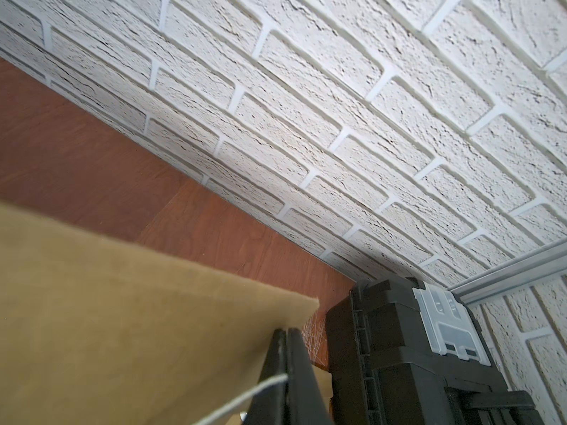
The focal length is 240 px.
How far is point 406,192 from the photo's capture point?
401 millimetres

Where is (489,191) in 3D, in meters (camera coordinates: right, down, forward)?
(0.327, -0.031, 0.369)

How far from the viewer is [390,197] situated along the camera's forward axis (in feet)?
1.36

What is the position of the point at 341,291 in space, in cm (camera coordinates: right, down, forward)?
(12.8, 16.3, 52.9)

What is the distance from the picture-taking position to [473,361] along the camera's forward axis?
336mm

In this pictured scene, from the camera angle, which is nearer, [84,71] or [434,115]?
[434,115]

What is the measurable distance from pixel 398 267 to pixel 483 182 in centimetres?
22.9

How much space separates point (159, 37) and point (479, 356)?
0.64 meters

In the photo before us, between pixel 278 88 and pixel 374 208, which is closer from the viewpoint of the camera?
pixel 278 88

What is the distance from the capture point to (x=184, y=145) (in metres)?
0.43

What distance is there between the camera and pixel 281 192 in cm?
45.4

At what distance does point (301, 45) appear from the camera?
29.8cm

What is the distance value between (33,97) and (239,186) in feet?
1.25

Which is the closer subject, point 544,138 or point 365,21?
point 365,21

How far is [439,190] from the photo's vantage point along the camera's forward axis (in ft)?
1.26

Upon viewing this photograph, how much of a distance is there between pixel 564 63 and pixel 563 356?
36.8cm

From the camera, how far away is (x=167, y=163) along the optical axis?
0.48 m

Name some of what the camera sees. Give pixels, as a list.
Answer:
- white string (252, 393)
